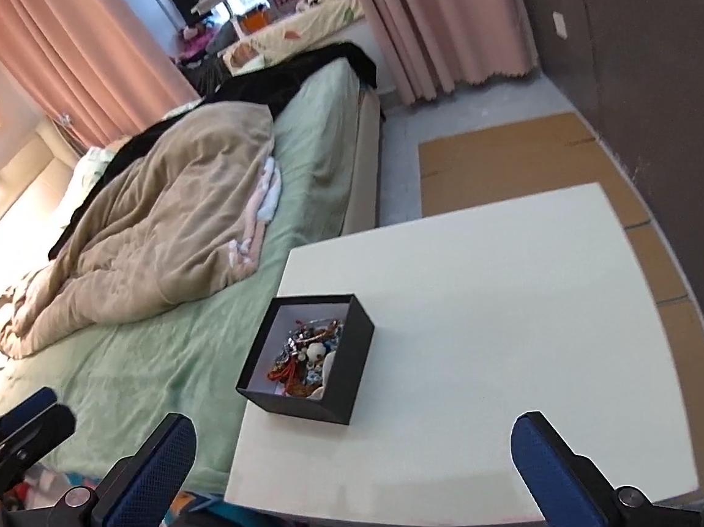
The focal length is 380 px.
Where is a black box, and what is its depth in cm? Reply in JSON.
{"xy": [333, 408], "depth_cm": 33.1}
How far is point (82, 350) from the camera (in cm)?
72.5
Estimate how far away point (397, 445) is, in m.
0.32
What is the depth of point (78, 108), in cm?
164.8
